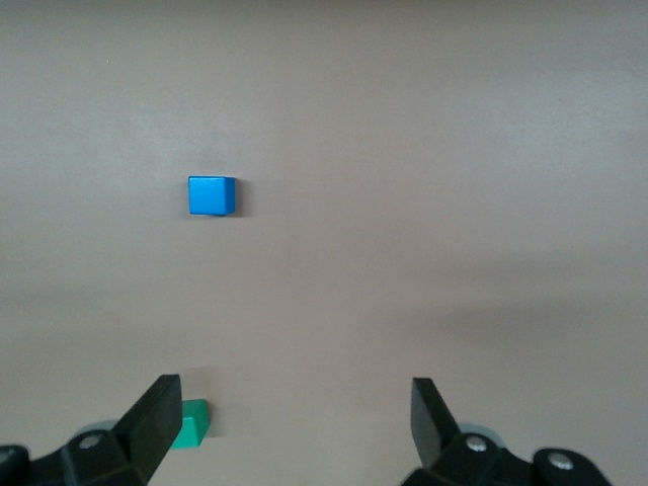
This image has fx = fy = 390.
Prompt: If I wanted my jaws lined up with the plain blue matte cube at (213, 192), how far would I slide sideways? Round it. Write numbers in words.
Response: left thirteen centimetres

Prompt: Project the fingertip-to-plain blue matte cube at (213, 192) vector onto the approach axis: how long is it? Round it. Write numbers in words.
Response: thirty-six centimetres

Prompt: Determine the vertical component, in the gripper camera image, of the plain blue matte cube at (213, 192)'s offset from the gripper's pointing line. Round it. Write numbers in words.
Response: up nine centimetres

